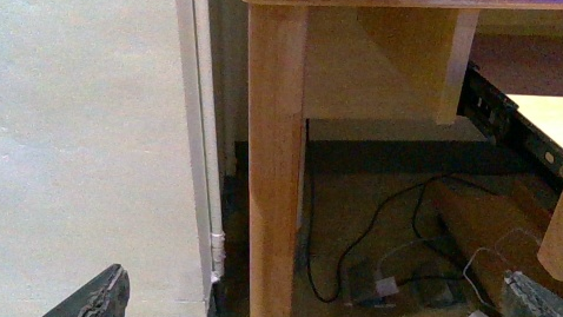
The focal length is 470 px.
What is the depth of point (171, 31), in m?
0.59
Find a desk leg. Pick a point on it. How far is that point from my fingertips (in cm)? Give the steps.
Where the fingertips would meet: at (313, 285), depth ≈ 10.2 cm
Desk leg: at (277, 26), depth ≈ 29.5 cm
Forward = object depth - fingertip depth = 29.5 - 10.2 = 19.3 cm
Right of the fingertips ≈ -0.6 cm
Down from the fingertips ≈ -12.2 cm
Distance = √(forward² + right² + down²) = √(19.3² + (-0.6)² + (-12.2)²) = 22.8 cm
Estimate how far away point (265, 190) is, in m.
0.36
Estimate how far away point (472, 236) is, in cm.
115.2
